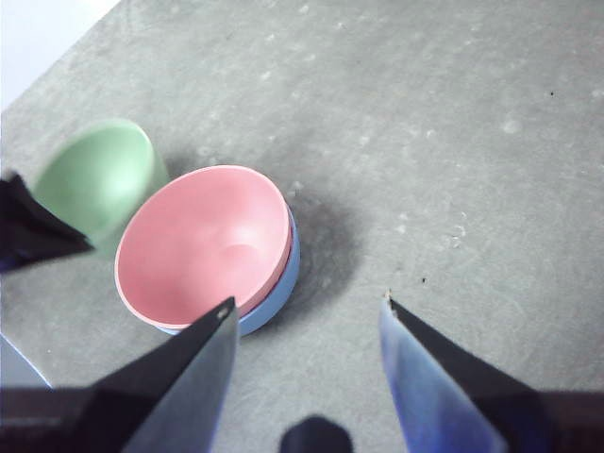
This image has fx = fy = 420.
Report the distance the blue bowl at x=267, y=309 lies ahead of the fingertips along the gripper's heading.
A: 0.174 m
B: 0.315 m
=> A
Report the distance the green bowl at x=104, y=174 lies ahead of the fingertips along the gripper's heading.
A: 0.186 m
B: 0.372 m
C: 1.486 m
D: 0.743 m
=> B
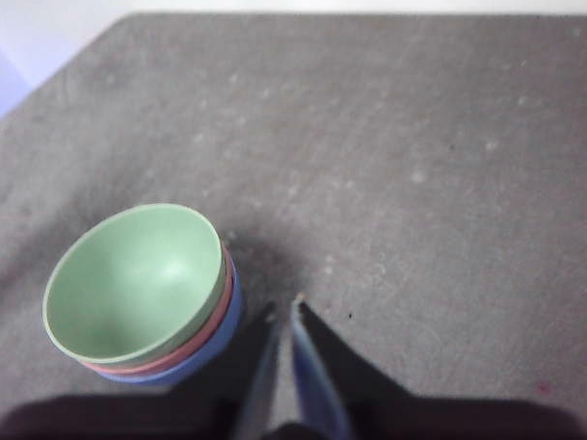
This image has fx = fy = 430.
Report the distance the green bowl at x=134, y=289 lies ahead of the fingertips along the gripper's heading.
A: 0.267 m
B: 0.383 m
=> A
Report the distance the blue bowl at x=173, y=373 lies ahead of the fingertips along the gripper's heading.
A: 0.294 m
B: 0.529 m
C: 0.164 m
=> C
